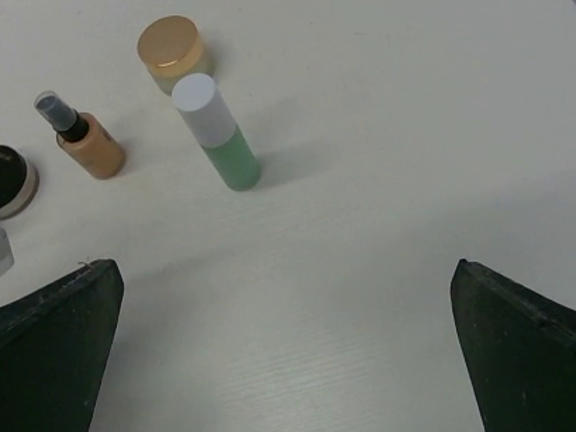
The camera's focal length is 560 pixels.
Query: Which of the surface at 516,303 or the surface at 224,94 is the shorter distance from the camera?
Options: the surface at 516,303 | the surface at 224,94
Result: the surface at 516,303
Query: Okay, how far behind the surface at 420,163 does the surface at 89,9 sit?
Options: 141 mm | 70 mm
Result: 141 mm
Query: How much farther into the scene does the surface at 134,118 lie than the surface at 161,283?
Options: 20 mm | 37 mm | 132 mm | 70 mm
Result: 70 mm
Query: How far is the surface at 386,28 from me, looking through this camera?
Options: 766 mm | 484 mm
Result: 484 mm
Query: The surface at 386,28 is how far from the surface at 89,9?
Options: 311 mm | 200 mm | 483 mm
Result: 311 mm
